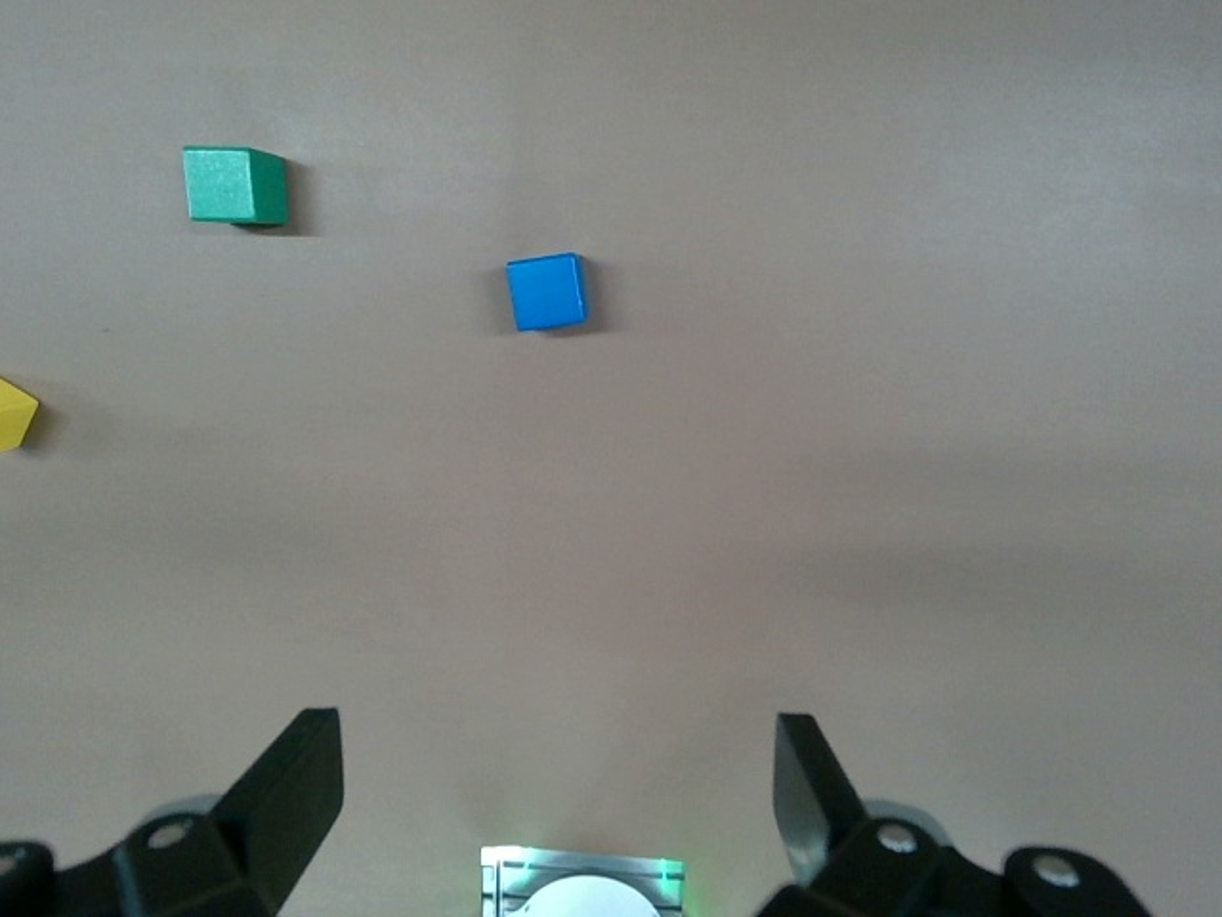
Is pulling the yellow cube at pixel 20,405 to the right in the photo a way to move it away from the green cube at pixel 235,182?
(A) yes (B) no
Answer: B
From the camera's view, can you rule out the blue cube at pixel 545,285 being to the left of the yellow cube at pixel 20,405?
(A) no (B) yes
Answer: B
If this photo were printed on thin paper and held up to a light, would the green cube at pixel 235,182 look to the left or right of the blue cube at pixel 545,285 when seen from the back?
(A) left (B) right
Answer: B
